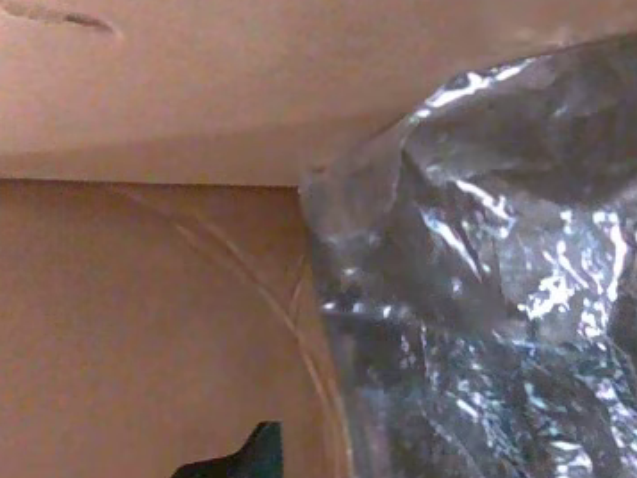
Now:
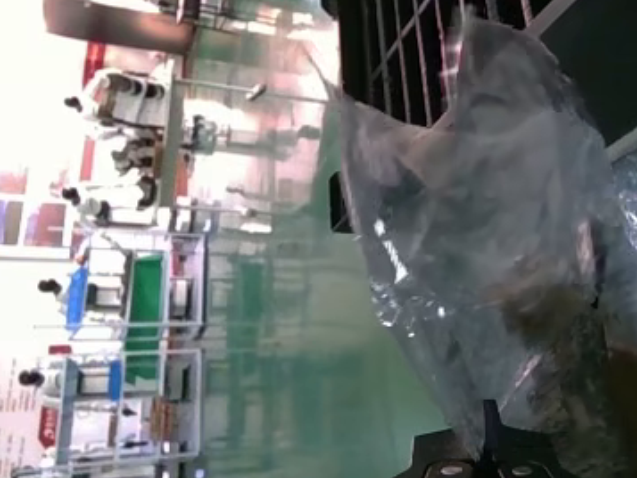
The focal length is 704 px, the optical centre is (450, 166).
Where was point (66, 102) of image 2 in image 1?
out of view
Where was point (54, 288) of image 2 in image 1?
out of view
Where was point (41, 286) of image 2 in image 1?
out of view
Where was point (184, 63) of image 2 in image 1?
out of view
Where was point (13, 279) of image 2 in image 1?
out of view
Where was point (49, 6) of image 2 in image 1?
out of view
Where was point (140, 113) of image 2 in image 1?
out of view
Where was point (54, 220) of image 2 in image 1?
out of view
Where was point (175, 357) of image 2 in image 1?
out of view
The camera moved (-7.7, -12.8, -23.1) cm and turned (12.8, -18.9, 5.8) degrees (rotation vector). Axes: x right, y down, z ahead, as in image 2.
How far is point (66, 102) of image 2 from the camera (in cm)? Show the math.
In image 1: out of view, so can't triangulate
Estimated depth ~ 716.7 cm
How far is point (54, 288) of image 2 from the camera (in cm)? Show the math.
In image 1: out of view, so can't triangulate
Estimated depth ~ 628.0 cm
